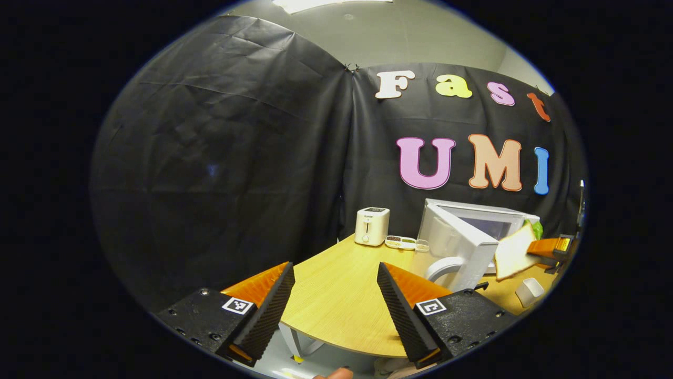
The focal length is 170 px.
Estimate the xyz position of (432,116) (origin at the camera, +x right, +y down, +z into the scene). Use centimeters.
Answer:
(51.4, -46.5, 70.3)

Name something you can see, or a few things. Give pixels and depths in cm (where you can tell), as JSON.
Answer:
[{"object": "white toaster", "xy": [371, 226], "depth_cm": 60.9}, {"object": "small seasoning tray", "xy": [402, 242], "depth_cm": 63.8}, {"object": "white microwave", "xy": [492, 223]}, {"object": "white dish", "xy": [528, 291]}]

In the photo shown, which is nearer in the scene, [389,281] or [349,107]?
[389,281]

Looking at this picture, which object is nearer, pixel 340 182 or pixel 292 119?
pixel 292 119

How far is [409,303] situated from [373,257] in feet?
1.59

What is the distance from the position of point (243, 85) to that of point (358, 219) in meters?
0.71

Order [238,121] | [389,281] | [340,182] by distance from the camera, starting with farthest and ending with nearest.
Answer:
[340,182], [238,121], [389,281]

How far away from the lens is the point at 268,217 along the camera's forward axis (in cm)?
54.0

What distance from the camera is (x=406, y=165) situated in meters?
0.80

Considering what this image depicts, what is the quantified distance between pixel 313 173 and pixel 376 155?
15.56 inches

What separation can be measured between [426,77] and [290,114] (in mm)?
878

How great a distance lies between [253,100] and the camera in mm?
434

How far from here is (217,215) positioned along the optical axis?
39.1 centimetres

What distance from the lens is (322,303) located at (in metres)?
0.26

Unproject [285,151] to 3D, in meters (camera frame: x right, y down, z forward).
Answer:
(-0.187, -0.172, 0.587)

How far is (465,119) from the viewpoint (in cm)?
59.1

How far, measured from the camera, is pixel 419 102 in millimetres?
737

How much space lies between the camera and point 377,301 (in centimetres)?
27.7
